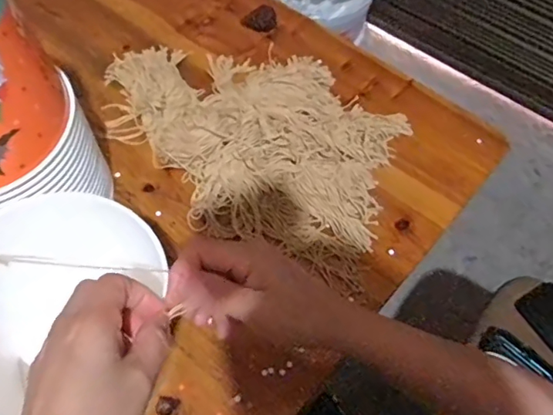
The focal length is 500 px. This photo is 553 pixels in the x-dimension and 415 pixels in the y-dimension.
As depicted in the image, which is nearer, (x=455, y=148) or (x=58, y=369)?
(x=58, y=369)

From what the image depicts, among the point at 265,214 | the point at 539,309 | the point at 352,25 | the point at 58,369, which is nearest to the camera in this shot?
the point at 58,369

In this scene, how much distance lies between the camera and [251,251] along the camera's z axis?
19.58 inches

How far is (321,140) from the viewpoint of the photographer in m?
0.557

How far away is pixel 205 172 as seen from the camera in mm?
543

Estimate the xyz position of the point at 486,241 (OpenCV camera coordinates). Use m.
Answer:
(0.543, 0.087, 1.298)

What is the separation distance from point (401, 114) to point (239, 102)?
19.1 cm

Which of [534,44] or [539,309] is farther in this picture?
[534,44]

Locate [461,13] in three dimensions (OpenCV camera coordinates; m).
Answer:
(0.534, -0.560, 1.448)

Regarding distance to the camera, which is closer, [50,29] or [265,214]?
[265,214]

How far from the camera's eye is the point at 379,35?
1.678 metres

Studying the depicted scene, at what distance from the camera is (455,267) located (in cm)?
130.4

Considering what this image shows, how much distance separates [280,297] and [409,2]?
1314mm

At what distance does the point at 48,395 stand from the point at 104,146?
367mm

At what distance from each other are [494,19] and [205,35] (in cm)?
106.5

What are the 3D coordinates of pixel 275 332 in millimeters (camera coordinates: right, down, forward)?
(-1, 116, 465)

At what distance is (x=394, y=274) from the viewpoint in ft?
1.618

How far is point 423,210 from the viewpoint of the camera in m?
0.540

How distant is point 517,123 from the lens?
58.54 inches

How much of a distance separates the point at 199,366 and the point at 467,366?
0.230 meters

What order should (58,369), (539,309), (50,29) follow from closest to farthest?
(58,369)
(50,29)
(539,309)

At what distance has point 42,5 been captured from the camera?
70.1cm

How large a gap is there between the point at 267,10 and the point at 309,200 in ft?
0.999
